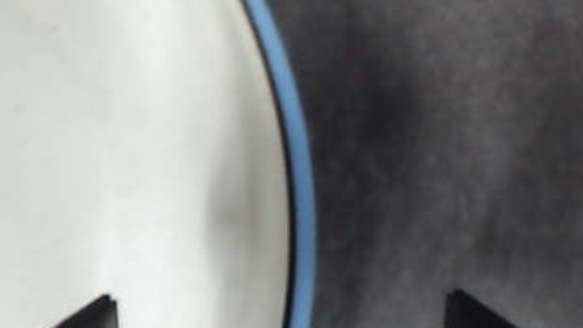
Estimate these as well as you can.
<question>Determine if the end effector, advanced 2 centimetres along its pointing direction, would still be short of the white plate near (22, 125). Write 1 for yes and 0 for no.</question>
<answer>1</answer>
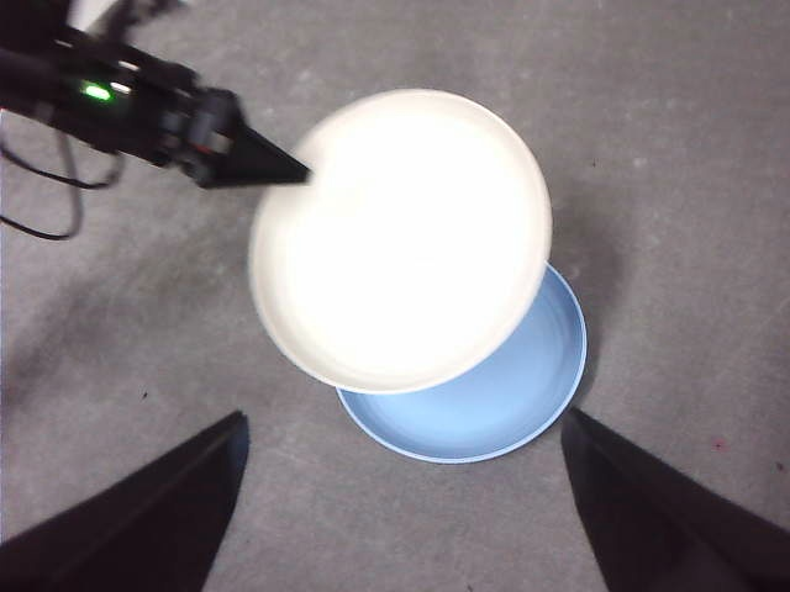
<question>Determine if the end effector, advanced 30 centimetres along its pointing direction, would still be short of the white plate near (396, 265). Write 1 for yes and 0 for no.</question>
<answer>0</answer>
